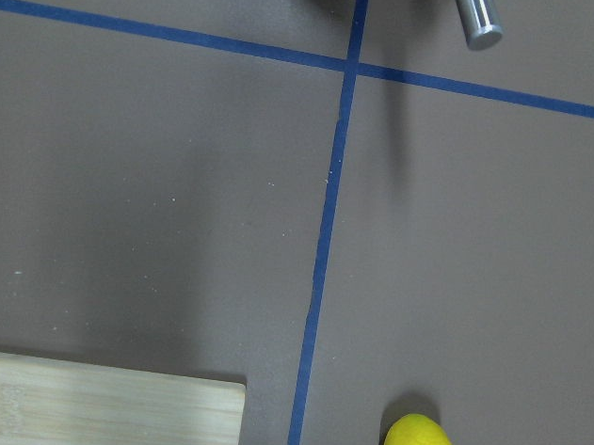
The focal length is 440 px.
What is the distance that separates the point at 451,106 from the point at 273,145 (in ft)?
0.50

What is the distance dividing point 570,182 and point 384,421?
0.851ft

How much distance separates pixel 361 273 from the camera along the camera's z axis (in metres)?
0.36

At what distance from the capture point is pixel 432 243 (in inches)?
14.36

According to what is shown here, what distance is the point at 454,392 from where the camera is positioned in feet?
1.21

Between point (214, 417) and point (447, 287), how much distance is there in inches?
8.51

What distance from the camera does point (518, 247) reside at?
0.37 metres

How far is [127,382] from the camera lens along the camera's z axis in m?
0.33

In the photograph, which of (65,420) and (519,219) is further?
(519,219)

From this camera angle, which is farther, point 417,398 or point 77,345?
point 417,398

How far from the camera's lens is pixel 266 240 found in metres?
0.35

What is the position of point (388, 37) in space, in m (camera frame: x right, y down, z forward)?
(0.075, -0.153, 0.359)

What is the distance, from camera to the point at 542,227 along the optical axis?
373 mm

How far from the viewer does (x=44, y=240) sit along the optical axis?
1.108 ft

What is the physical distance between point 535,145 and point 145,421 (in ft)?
1.28

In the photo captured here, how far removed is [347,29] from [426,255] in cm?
19.8

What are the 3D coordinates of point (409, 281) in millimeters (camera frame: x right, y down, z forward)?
(94, 50, 364)

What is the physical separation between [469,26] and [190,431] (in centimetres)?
33.8

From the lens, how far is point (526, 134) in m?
0.37

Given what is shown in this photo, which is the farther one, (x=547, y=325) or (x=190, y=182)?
(x=547, y=325)

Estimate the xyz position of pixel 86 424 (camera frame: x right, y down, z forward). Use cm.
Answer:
(-16.0, 15.4, 33.1)
